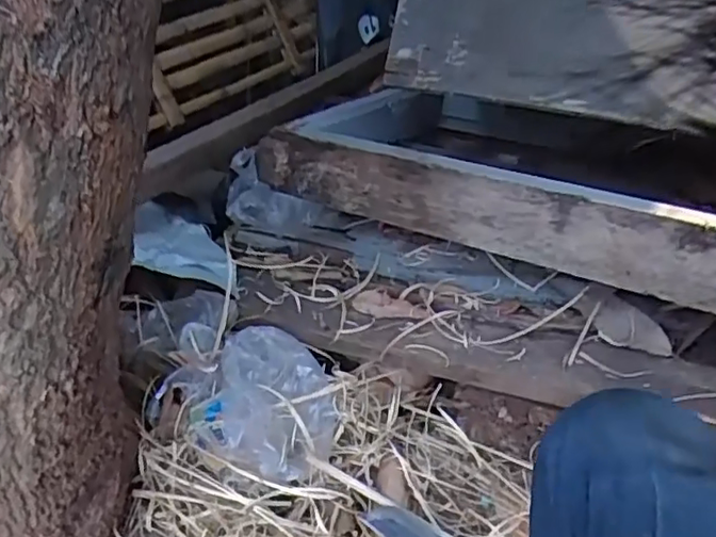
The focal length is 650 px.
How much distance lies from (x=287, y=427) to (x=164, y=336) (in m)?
0.269

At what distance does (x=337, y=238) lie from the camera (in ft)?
3.869

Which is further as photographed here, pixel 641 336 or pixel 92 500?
pixel 641 336

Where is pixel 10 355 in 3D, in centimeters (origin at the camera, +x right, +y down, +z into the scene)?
(-29.6, 7.4, 55.1)

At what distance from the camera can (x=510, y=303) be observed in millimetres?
1041

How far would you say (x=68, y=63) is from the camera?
464 mm

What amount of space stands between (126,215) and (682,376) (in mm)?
761

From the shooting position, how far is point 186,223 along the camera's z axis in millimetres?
1204

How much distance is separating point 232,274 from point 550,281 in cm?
51.4

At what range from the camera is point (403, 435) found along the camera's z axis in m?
0.931

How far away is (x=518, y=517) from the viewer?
2.748 feet

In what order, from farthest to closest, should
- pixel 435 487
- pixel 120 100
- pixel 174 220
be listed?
pixel 174 220 → pixel 435 487 → pixel 120 100

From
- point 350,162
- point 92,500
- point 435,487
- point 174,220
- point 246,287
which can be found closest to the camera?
point 92,500

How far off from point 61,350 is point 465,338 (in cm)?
57.7

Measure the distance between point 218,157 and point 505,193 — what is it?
70.0 cm

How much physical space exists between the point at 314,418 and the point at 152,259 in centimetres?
39.6

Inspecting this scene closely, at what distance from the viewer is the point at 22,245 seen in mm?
505

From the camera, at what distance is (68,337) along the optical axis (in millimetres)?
578

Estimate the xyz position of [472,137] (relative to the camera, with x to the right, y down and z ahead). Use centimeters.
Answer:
(25.5, -29.1, 144.4)

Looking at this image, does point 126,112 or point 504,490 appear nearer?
point 126,112

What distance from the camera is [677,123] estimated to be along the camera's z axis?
2.719 feet

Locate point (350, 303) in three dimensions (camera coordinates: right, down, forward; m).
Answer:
(-0.013, 0.055, 1.037)
